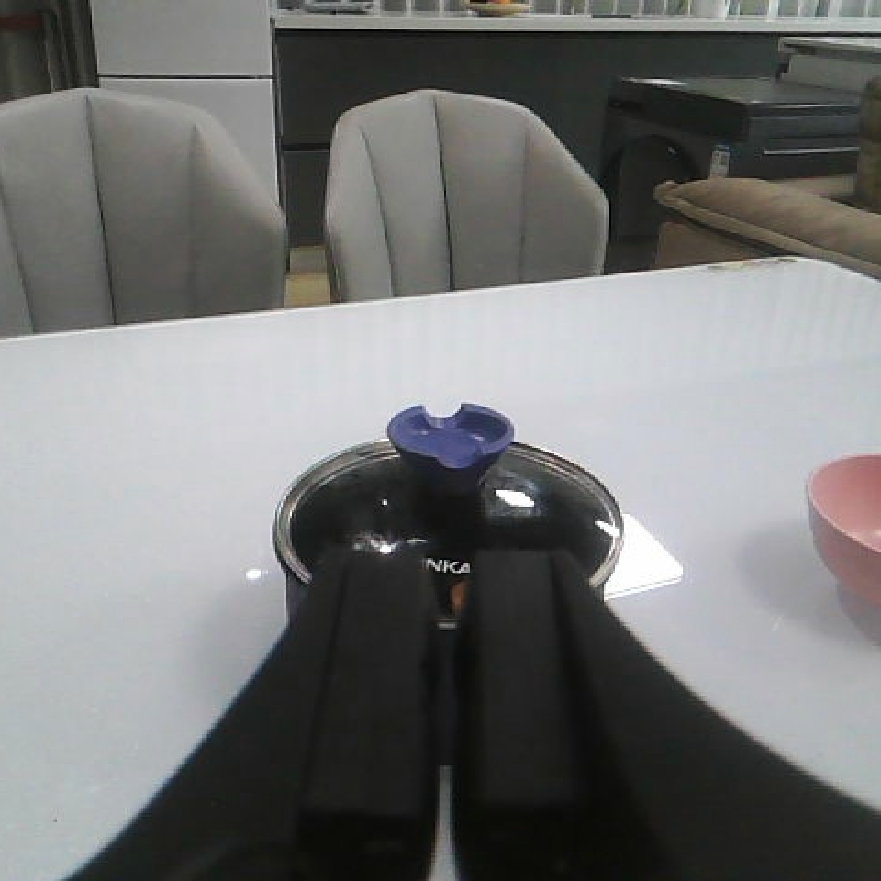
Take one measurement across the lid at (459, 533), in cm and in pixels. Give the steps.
Real span ≈ 16.5 cm
Edge pixels: (274, 531), (621, 536)
Apparent span = √((621 − 274)² + (536 − 531)²) = 347 px
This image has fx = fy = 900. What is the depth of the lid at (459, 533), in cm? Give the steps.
Depth = focal length × real span / apparent span = 900 × 16.5 / 347 = 42.8 cm
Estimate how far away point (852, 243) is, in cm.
160.0
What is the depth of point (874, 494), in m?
0.576
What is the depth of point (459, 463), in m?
0.407
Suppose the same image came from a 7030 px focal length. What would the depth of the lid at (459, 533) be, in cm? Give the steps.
Depth = focal length × real span / apparent span = 7030 × 16.5 / 347 = 334.3 cm
